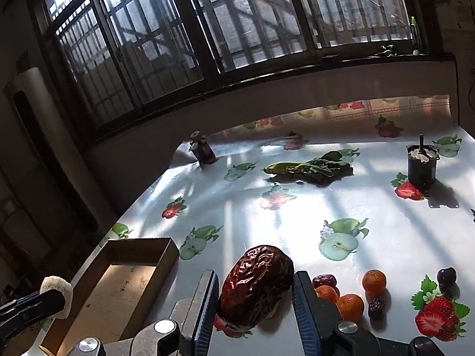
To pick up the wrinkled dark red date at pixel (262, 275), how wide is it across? Something like 0.027 m.
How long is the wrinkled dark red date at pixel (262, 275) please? I'd guess 0.042 m.
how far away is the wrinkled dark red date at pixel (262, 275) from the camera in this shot Looks like 0.111 m.
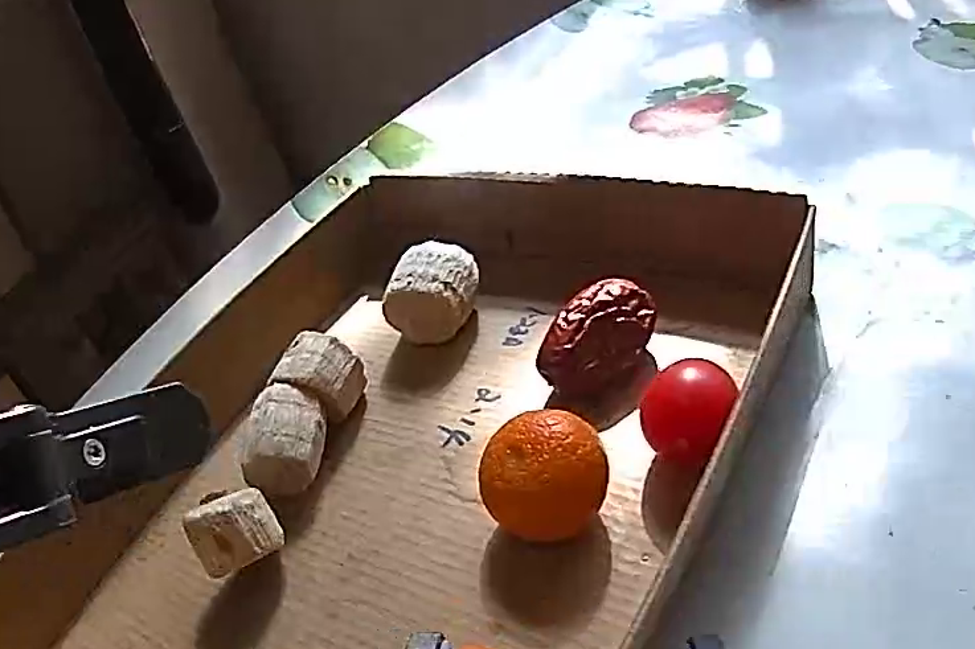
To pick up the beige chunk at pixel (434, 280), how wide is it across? Something like 0.032 m.
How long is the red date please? I'd guess 0.043 m.
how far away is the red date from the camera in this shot Looks like 0.256 m.
